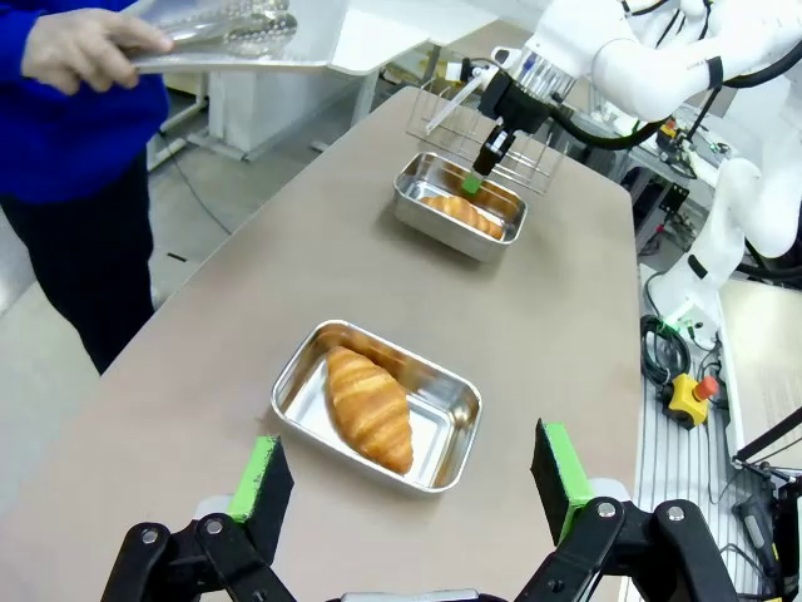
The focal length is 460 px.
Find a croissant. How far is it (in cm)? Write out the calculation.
Location: (369, 406)
Endpoints: (332, 414), (408, 405)
Apparent size = √((408 - 332)² + (414 - 405)²) = 77 px
True size ≈ 7.4 cm
Distance = focal length · true size / apparent size = 460 · 7.4 / 77 = 44.2 cm
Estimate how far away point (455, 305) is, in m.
0.596
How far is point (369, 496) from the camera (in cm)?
40.7
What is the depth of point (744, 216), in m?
0.671
